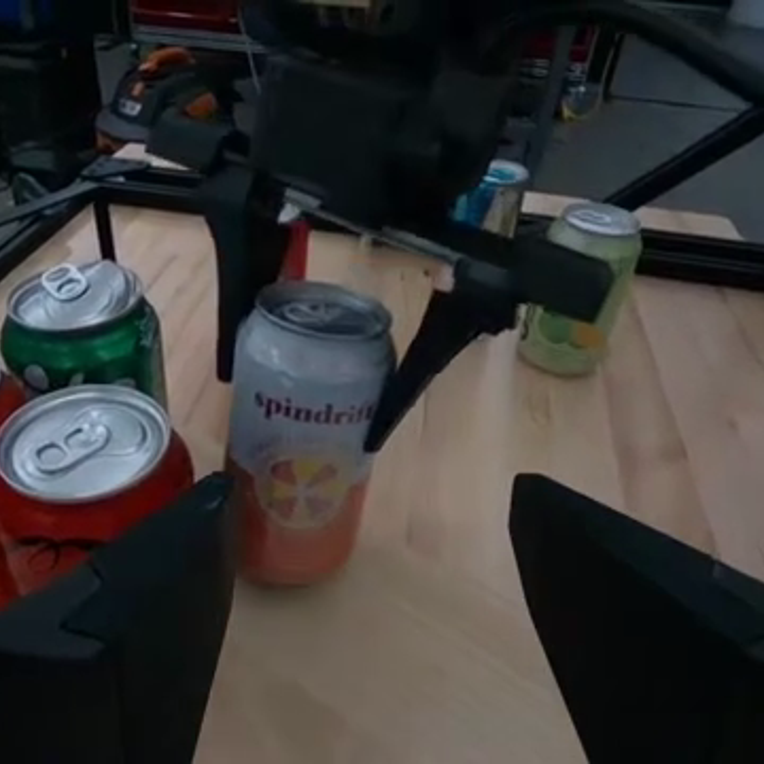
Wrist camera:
### To drag a cursor across this photo from the green can near (81,338) to the pale orange-printed can near (317,349), which way would you move the mouse, left or right?
1: left
2: right
2: right

### Would turning the camera left reduce the error in centring the red cylindrical aluminium can near (90,448)?
1: yes
2: no
1: yes

### To push the pale orange-printed can near (317,349) toward the red cylindrical aluminium can near (90,448), should I put my hand on the right or left side of the pale orange-printed can near (317,349), as seen from the camera?
1: left
2: right
2: right

